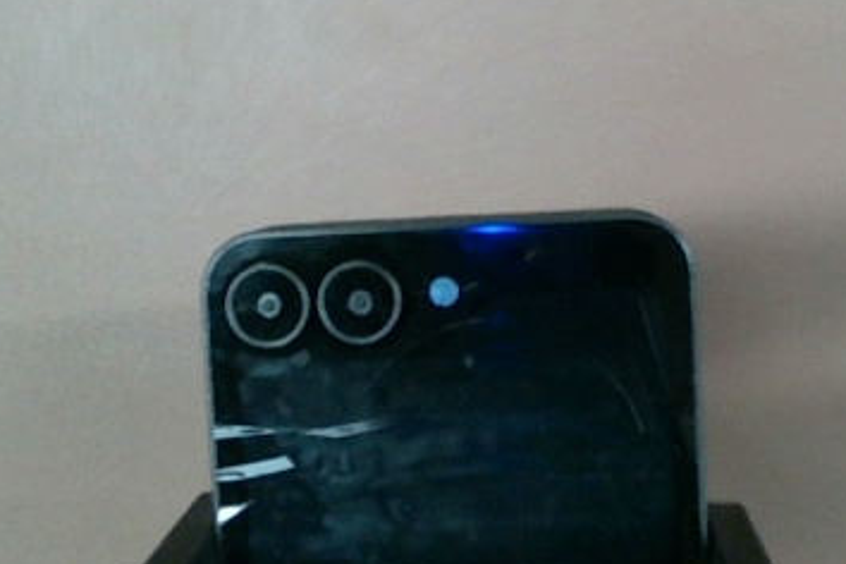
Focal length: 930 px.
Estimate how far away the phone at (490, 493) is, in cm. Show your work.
Real span ≈ 7.5 cm
Opposite edges: (219, 506), (701, 484)
Apparent span = √((701 − 219)² + (506 − 484)²) = 483 px
Depth = focal length × real span ÷ apparent span = 930 × 7.5 ÷ 483 = 14.4 cm
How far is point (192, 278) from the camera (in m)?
0.26
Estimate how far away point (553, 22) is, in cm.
25.5
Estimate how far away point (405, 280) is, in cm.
14.4
